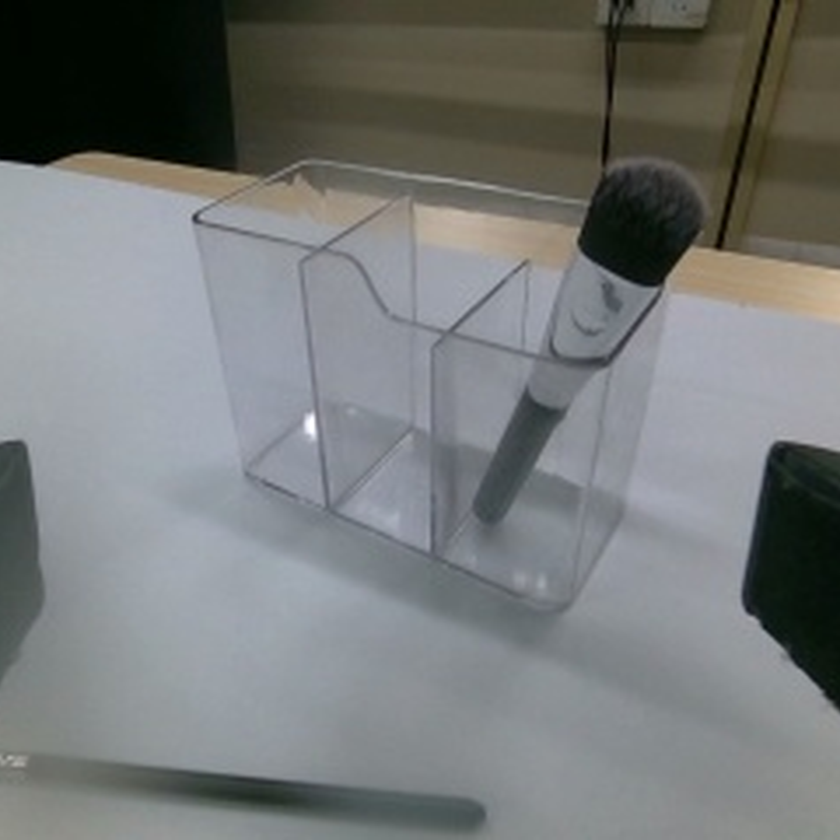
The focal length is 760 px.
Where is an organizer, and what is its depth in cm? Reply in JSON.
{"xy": [348, 428], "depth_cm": 23.2}
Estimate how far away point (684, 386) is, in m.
0.303
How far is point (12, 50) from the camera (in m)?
1.120
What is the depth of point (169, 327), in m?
0.381
